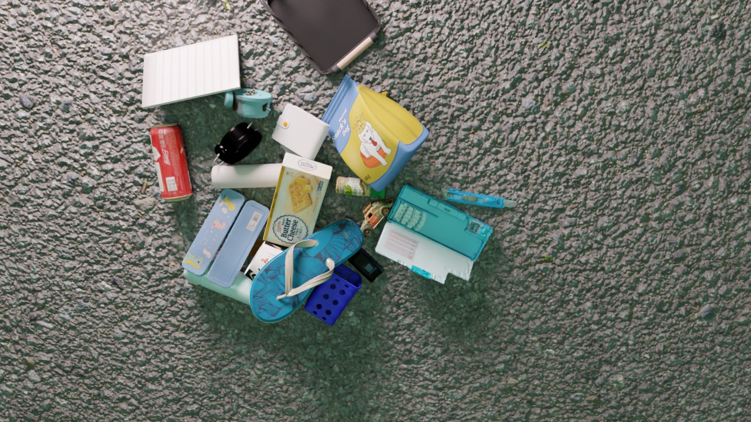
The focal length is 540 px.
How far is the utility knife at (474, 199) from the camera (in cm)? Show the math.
Edge pixels: (441, 193), (515, 206)
Real size parallel to the image plane ≈ 17.0 cm
Size in the image = sqrt((515 - 441)^2 + (206 - 193)^2) = 75 px
Distance from the camera = focal length * real size / size in the image = 540 * 17.0 / 75 = 122.4 cm
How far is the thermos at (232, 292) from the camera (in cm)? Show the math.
Edge pixels: (183, 270), (249, 295)
Real size parallel to the image plane ≈ 16.5 cm
Size in the image = sqrt((249 - 183)^2 + (295 - 270)^2) = 71 px
Distance from the camera = focal length * real size / size in the image = 540 * 16.5 / 71 = 125.5 cm
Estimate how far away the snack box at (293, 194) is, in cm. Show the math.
Edge pixels: (310, 159), (283, 246)
Real size parallel to the image plane ≈ 19.8 cm
Size in the image = sqrt((310 - 283)^2 + (246 - 159)^2) = 91 px
Distance from the camera = focal length * real size / size in the image = 540 * 19.8 / 91 = 117.5 cm
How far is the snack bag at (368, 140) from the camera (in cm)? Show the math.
Edge pixels: (329, 102), (406, 163)
Real size parallel to the image plane ≈ 20.5 cm
Size in the image = sqrt((406 - 329)^2 + (163 - 102)^2) = 98 px
Distance from the camera = focal length * real size / size in the image = 540 * 20.5 / 98 = 113.0 cm
